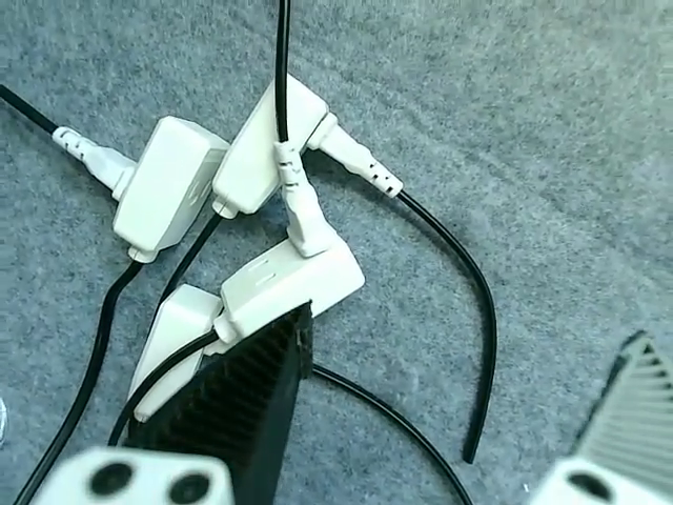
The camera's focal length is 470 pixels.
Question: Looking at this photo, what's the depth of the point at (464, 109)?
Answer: 7.2 in

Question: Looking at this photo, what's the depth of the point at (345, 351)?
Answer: 8.0 in

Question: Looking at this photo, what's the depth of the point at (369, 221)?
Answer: 7.6 in

